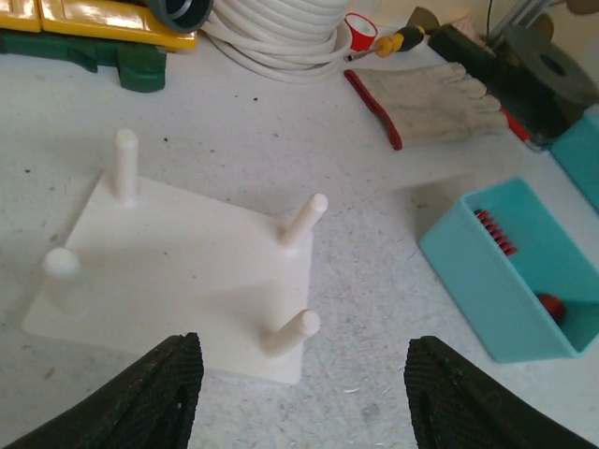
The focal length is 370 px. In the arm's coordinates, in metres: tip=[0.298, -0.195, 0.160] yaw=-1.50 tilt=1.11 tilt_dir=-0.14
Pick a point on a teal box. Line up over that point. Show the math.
Teal box: at (491, 285)
Spot straight below the gripper: (210, 428)
Error right in the image ≈ 0.200 m
Error up in the image ≈ 0.105 m
Image right, in the arm's axes = (cos(yaw), sin(yaw)) = (cos(-1.50), sin(-1.50)) = (0.071, -0.997)
Image up, in the arm's axes = (-sin(yaw), cos(yaw)) = (0.997, 0.071)
Move = error right × image right + error up × image up = 0.200 × (0.071, -0.997) + 0.105 × (0.997, 0.071) = (0.119, -0.192) m
Target = tip + move = (0.298, -0.195) + (0.119, -0.192) = (0.417, -0.387) m
Distance to move = √(0.119² + (-0.192)²) = 0.226 m
Lined up before moving (within 0.02 m)? 0.226 ≥ 0.02, so no
